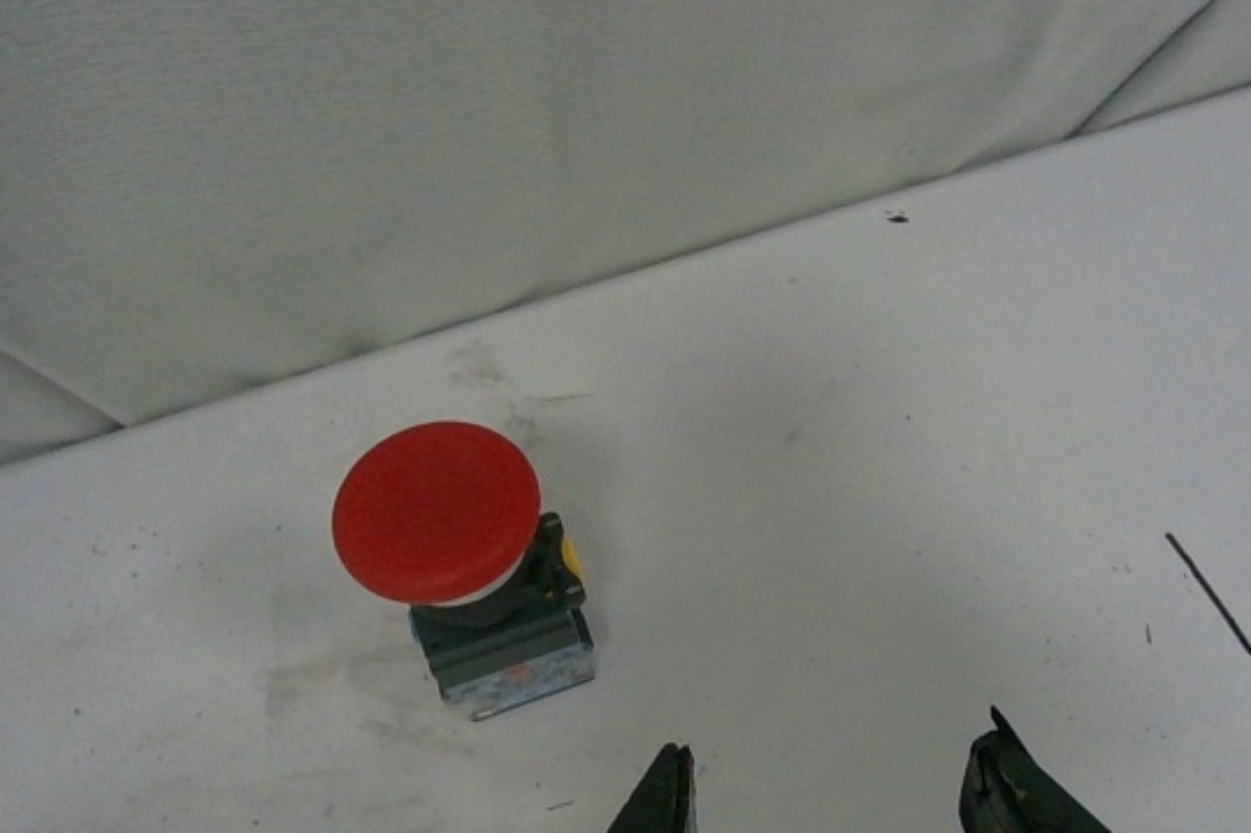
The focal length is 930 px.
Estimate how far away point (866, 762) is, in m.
0.220
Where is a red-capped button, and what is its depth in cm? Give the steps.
Position in the image: (437, 502)
Edges: (333, 513), (537, 513)
Apparent span = 537 − 333 = 204 px
True span ≈ 3.8 cm
Depth = focal length × true span / apparent span = 930 × 3.8 / 204 = 17.3 cm
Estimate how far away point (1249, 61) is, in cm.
31.2
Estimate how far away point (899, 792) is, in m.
0.217
